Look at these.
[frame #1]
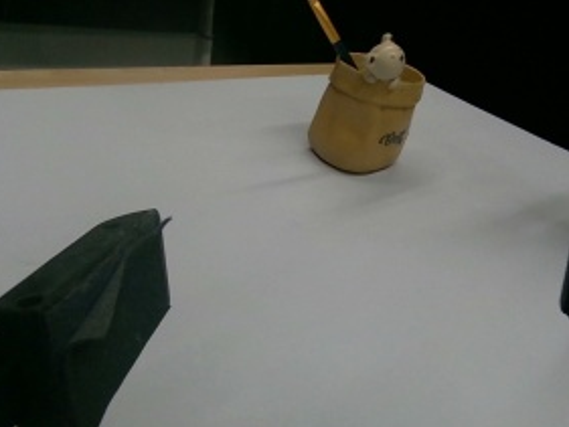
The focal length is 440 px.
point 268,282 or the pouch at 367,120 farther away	the pouch at 367,120
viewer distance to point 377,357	0.21 m
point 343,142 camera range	0.34 m
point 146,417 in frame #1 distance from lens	0.17 m
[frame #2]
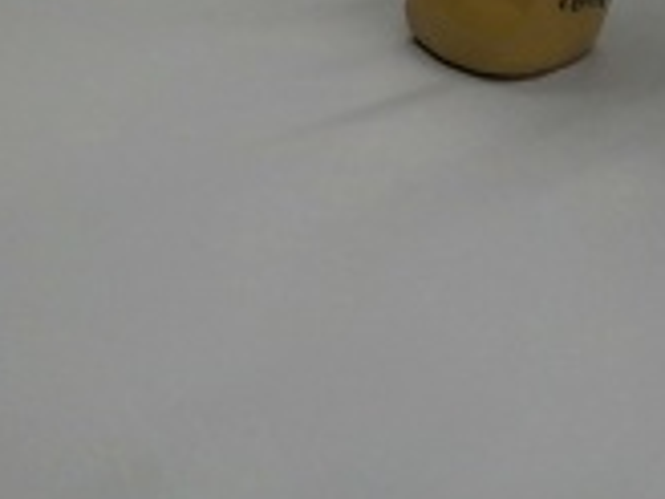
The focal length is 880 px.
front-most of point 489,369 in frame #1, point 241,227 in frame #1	point 489,369 in frame #1
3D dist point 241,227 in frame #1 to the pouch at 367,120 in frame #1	0.13 m
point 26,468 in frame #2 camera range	0.18 m
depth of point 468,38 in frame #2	0.34 m
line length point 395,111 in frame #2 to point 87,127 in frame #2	0.11 m
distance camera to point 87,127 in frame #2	0.29 m
